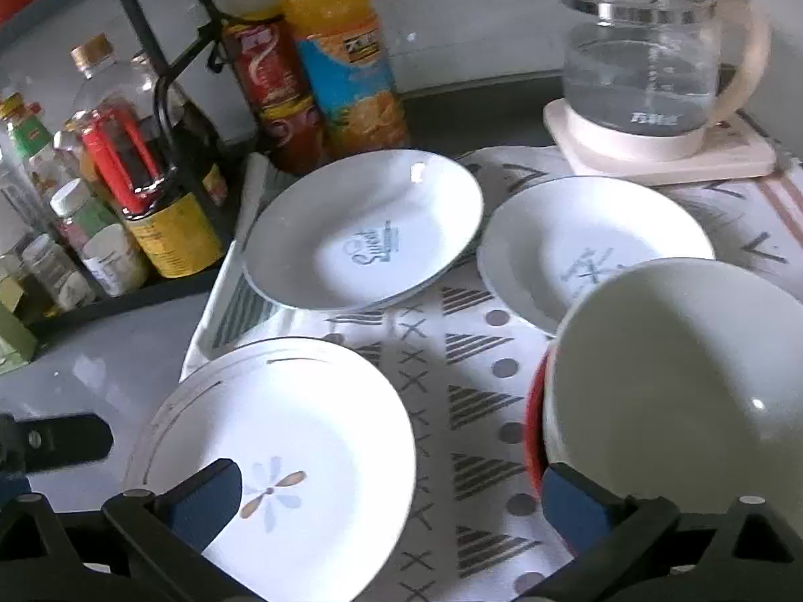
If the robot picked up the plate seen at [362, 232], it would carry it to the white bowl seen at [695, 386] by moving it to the right in the frame.
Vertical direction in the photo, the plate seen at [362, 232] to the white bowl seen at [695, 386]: down.
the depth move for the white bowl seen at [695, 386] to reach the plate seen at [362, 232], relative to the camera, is farther
